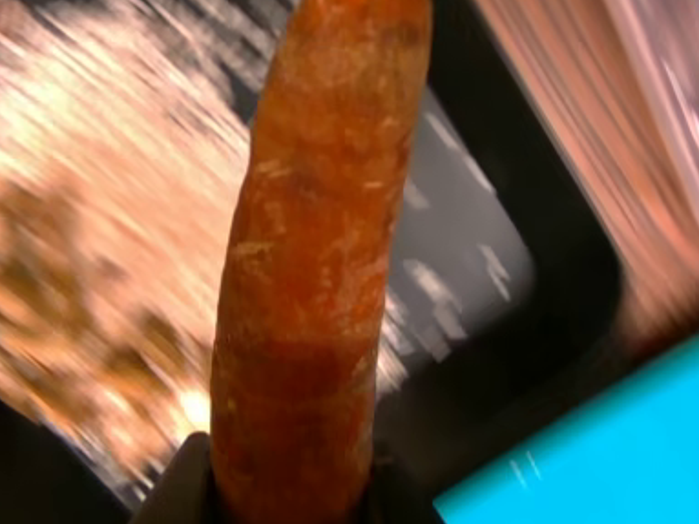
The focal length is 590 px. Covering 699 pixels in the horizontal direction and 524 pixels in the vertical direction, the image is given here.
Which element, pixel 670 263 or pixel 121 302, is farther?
pixel 670 263

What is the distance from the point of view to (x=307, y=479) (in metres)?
0.072

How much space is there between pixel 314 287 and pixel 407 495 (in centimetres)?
2.8

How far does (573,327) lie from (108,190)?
0.142 meters

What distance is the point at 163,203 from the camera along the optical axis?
0.567ft

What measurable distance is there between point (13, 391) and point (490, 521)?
0.173 metres

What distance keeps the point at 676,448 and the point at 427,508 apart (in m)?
0.189

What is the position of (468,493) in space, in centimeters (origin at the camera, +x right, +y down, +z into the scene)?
(4.1, 8.2, 21.5)

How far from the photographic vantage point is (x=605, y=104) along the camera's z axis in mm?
189

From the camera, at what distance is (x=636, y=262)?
206mm

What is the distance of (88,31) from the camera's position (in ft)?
0.527

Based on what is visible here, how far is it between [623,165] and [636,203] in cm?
1.4

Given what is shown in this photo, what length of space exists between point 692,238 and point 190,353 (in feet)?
0.546

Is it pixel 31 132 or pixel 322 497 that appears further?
pixel 31 132

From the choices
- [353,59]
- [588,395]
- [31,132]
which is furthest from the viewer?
[588,395]

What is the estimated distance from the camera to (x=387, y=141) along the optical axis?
71mm

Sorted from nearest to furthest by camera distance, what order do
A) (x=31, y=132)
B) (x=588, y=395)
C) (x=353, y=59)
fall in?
(x=353, y=59) < (x=31, y=132) < (x=588, y=395)

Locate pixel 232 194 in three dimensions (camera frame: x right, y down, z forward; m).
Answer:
(-0.036, -0.020, 0.177)

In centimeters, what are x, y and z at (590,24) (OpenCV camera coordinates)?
(7.1, -7.0, 18.2)

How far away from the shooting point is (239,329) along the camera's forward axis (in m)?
0.073

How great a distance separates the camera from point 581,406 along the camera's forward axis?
0.215 metres

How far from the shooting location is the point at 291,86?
7.0cm

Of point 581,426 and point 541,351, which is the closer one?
point 541,351
